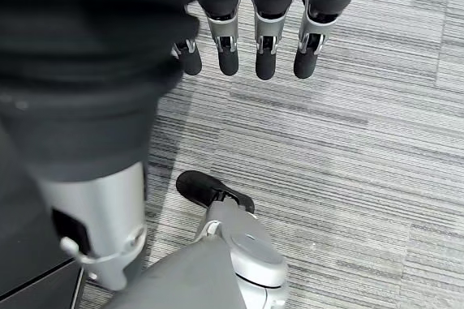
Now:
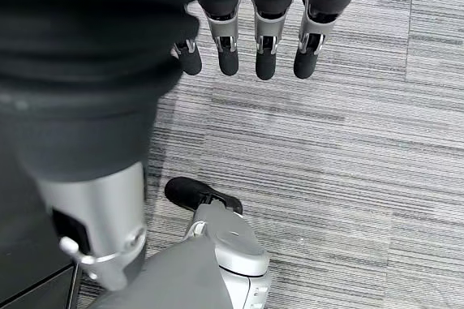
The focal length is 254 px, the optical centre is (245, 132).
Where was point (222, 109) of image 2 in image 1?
[240, 104]
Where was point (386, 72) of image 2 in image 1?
[415, 77]
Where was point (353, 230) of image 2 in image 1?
[368, 239]
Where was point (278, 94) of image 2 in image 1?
[299, 92]
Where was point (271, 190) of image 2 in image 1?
[285, 191]
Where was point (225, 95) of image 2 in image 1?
[243, 90]
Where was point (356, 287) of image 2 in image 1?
[367, 298]
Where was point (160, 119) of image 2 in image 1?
[176, 110]
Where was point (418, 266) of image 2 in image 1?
[433, 281]
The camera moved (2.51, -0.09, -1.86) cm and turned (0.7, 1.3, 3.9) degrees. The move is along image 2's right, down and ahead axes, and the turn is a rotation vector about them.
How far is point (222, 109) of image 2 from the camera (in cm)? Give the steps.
In image 1: (240, 104)
Lens distortion: small
Corrected for the turn = (240, 104) rotated by (-0.7, -1.3, -3.9) degrees = (232, 108)
Disparity in x = 232 - 222 = 10 px
Pixels from centre = 232 - 245 = -13 px
Depth = (focal length * move right - pixels from centre * move ahead) / disparity = (254 * 2.51 - (-13) * (-1.86)) / 10 = (637.54 - 24.18) / 10 = 613.36 / 10 = 61.3 cm
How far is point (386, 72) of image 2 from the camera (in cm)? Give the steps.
In image 1: (415, 77)
Lens distortion: small
Corrected for the turn = (415, 77) rotated by (-0.7, -1.3, -3.9) degrees = (402, 70)
Disparity in x = 402 - 386 = 16 px
Pixels from centre = 402 - 245 = 157 px
Depth = (focal length * move right - pixels from centre * move ahead) / disparity = (254 * 2.51 - 157 * (-1.86)) / 16 = (637.54 - (-292.02)) / 16 = 929.56 / 16 = 58.1 cm
